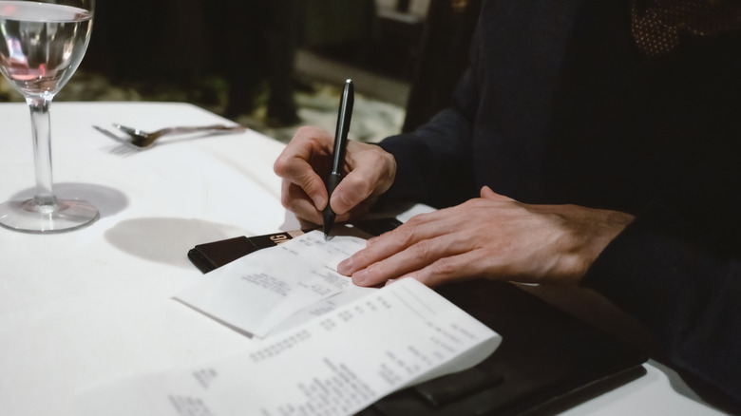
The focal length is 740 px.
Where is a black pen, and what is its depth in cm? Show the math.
Location: (338, 153)
Edges: (325, 238), (350, 81)
Size in the image = sqrt((350 - 325)^2 + (238 - 81)^2) = 159 px
Physical size: about 13.6 cm
Depth = focal length * physical size / size in the image = 740 * 13.6 / 159 = 63.3 cm
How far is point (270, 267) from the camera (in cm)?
52.4
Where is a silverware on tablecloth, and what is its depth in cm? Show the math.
Location: (154, 135)
Edges: (97, 129), (245, 127)
Size in the image = sqrt((245 - 97)^2 + (129 - 127)^2) = 148 px
Physical size: about 15.3 cm
Depth = focal length * physical size / size in the image = 740 * 15.3 / 148 = 76.5 cm
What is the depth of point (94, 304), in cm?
47.9
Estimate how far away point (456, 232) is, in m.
0.566
